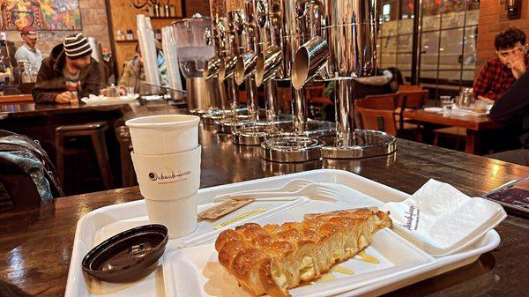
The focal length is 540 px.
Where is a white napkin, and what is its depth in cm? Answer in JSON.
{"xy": [443, 218], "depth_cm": 68.3}
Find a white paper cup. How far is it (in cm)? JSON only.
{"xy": [164, 134], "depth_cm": 66.9}
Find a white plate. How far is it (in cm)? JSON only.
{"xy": [108, 100], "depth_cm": 235.8}
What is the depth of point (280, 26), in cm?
111.6
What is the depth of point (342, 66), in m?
0.99
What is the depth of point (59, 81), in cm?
291.3
